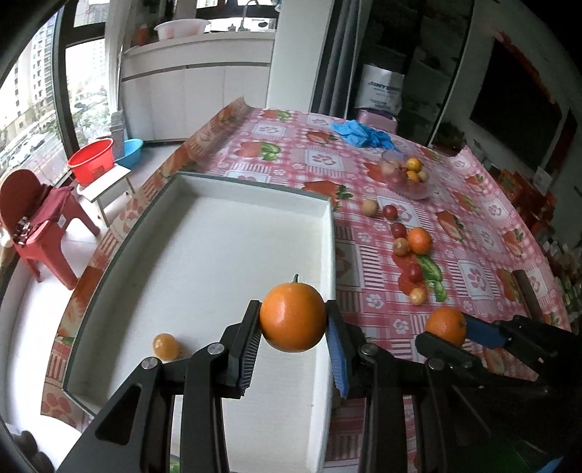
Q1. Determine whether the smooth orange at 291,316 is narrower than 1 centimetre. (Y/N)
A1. N.

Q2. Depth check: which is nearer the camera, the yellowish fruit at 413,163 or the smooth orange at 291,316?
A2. The smooth orange is the nearer one.

